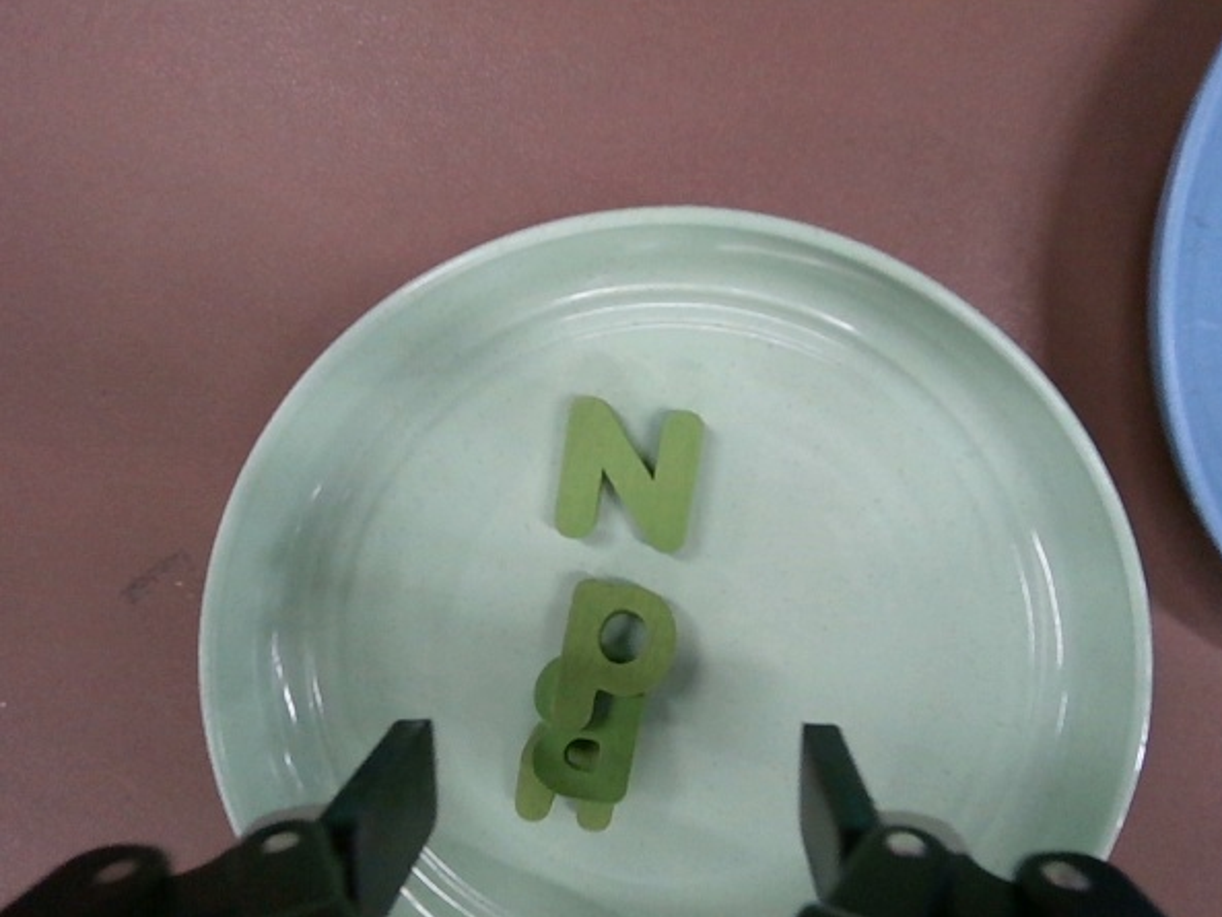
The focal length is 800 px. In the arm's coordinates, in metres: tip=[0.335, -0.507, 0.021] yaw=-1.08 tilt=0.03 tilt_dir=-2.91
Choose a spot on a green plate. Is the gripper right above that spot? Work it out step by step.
Green plate: pixel (903, 569)
Spot straight below the gripper: (620, 752)
Gap right in the image ≈ 0.066 m
Gap up in the image ≈ 0.037 m
Image right, in the arm's axes = (cos(yaw), sin(yaw)) = (cos(-1.08), sin(-1.08)) = (0.471, -0.882)
Image up, in the arm's axes = (-sin(yaw), cos(yaw)) = (0.882, 0.471)
Move = gap right × image right + gap up × image up = 0.066 × (0.471, -0.882) + 0.037 × (0.882, 0.471) = (0.064, -0.041) m
Target = tip + move = (0.335, -0.507) + (0.064, -0.041) = (0.399, -0.548) m
Length of the move = √(0.064² + (-0.041)²) = 0.076 m
Lined up (within 0.02 m)? 0.076 ≥ 0.02, so no
